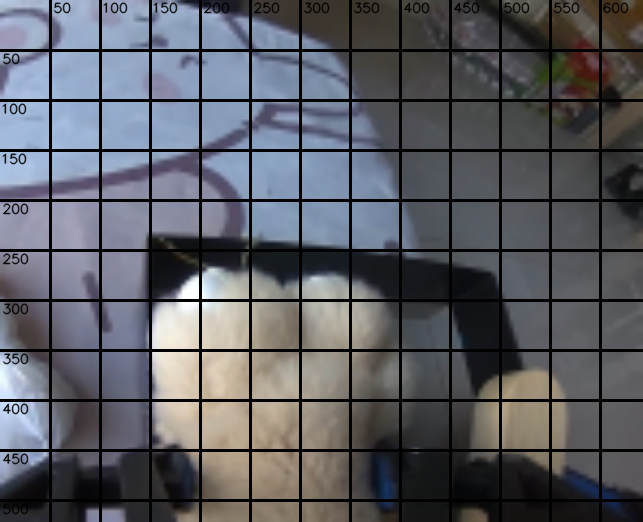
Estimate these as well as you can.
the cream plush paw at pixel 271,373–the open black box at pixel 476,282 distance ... 18.0 cm
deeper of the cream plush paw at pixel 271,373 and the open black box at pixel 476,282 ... The open black box
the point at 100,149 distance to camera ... 25.4 cm
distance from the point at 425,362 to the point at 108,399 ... 19.8 cm
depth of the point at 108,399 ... 17.9 cm
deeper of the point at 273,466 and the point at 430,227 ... The point at 430,227
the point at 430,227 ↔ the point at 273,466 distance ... 61.2 cm
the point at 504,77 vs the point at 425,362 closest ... The point at 425,362
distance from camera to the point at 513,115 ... 121.6 cm
